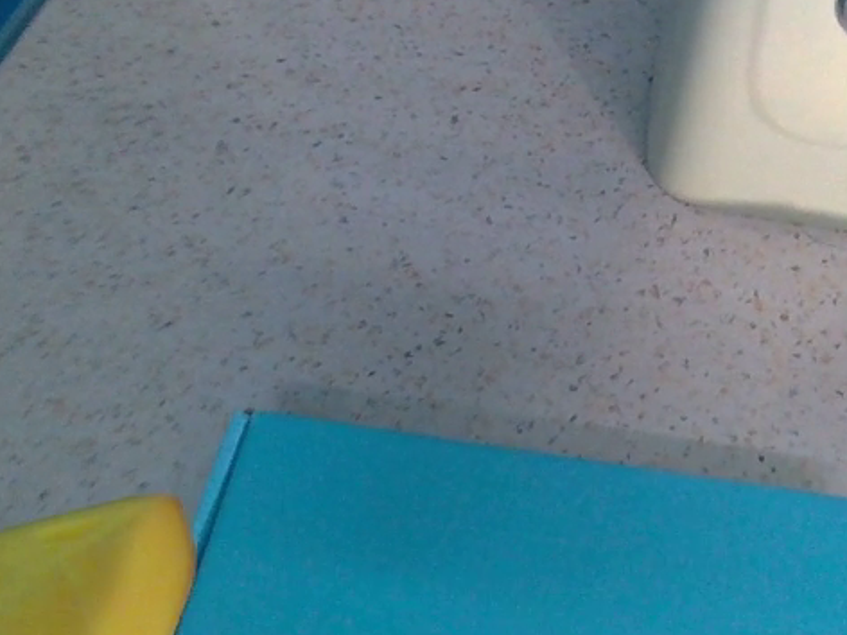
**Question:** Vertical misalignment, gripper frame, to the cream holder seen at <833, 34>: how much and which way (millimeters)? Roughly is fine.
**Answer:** A correction of 45 millimetres up.

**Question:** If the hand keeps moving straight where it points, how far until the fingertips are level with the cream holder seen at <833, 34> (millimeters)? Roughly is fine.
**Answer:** 150 millimetres from the fingertips.

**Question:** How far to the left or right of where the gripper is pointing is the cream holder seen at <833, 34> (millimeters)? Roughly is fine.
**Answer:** Around 86 millimetres right.

